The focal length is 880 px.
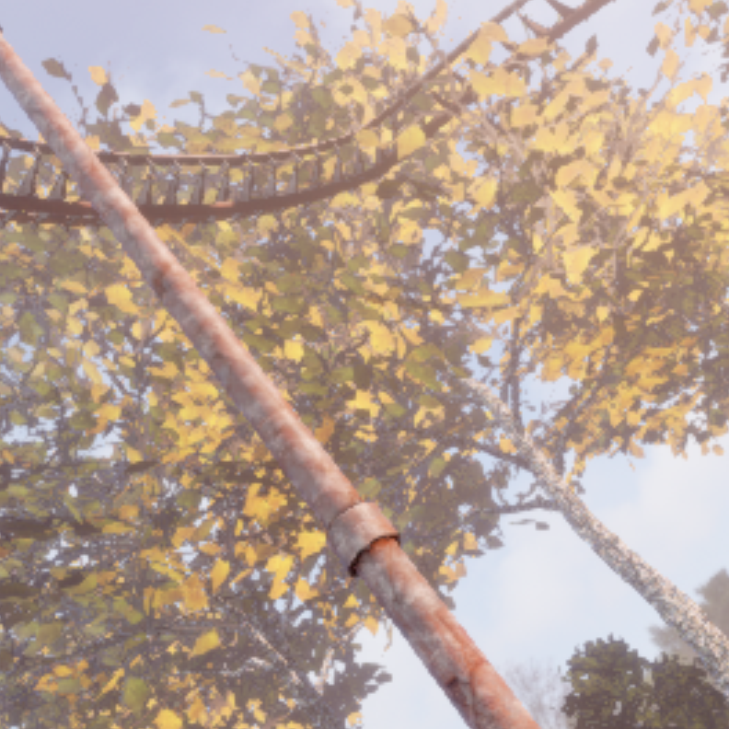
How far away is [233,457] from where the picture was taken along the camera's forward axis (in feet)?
98.6

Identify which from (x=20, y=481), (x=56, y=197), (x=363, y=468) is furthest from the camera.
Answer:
(x=363, y=468)

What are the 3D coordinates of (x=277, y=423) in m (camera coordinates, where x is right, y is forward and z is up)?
(-0.32, 3.06, -0.20)

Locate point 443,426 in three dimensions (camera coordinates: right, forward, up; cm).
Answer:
(345, 4193, -285)

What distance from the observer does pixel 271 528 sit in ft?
101

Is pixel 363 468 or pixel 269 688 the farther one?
pixel 269 688

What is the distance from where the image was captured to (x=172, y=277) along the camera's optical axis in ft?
11.5

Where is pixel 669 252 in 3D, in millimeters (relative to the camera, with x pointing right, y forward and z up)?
(10496, 32120, 3972)

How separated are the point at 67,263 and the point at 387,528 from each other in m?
38.0

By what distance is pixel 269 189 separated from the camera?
26221 mm

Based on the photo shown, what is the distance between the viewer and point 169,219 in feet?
82.6

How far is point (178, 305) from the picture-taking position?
11.3ft

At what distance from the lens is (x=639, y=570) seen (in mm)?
29941

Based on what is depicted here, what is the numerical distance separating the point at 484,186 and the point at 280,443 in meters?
26.7

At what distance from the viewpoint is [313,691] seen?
34.7 meters

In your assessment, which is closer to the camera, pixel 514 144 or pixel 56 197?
pixel 56 197

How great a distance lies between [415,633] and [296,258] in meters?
31.3

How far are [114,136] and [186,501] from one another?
72.4 ft

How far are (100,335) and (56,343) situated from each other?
260 cm

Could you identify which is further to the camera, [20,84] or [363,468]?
[363,468]

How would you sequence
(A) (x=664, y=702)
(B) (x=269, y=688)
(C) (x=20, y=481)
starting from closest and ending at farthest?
(A) (x=664, y=702)
(C) (x=20, y=481)
(B) (x=269, y=688)

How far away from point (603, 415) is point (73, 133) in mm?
33389

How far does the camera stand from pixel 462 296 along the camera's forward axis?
30.0m
